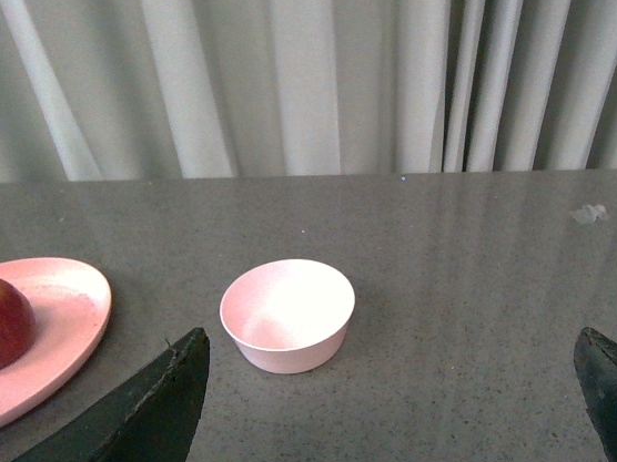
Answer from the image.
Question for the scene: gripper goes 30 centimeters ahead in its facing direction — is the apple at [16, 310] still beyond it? no
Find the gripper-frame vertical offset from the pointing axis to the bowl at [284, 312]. 21.7 centimeters down
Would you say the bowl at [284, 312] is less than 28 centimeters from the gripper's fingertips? no
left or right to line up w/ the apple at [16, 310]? left
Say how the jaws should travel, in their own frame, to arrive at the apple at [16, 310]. 30.6 centimeters to the left / 17.5 centimeters down / 22.4 centimeters forward
